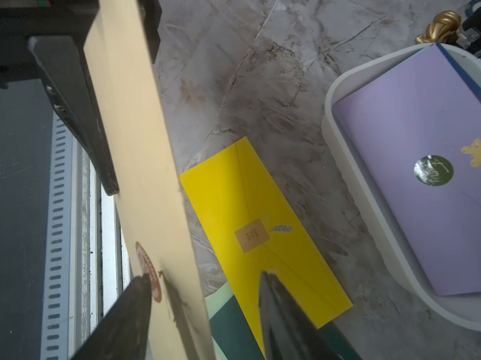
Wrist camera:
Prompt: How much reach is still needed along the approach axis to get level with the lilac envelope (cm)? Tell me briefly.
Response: 11.1 centimeters along the approach axis.

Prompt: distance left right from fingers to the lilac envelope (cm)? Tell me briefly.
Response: 25.0 centimeters to the right.

